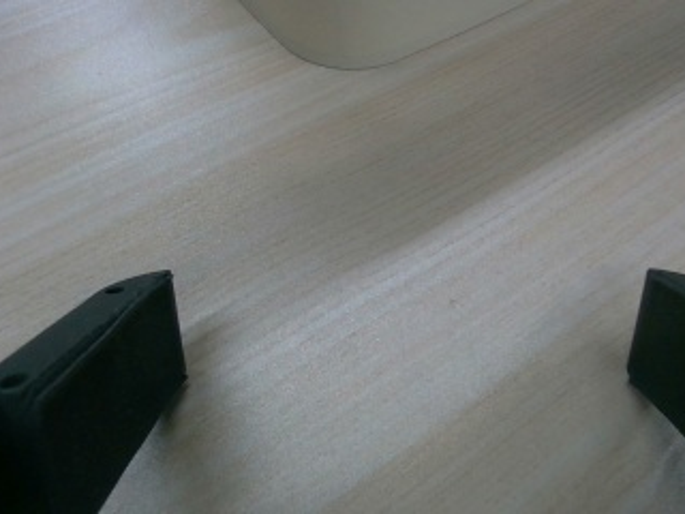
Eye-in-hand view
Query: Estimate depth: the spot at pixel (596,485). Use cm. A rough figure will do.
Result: Around 9 centimeters.
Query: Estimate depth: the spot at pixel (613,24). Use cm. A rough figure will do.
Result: Around 14 centimeters.
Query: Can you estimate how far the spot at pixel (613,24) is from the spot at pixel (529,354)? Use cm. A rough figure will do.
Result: Around 12 centimeters.
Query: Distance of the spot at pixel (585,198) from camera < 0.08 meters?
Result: No.
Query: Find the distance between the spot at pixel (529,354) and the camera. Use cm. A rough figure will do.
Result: Around 10 centimeters.
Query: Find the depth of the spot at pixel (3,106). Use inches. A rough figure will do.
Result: Around 5 inches.
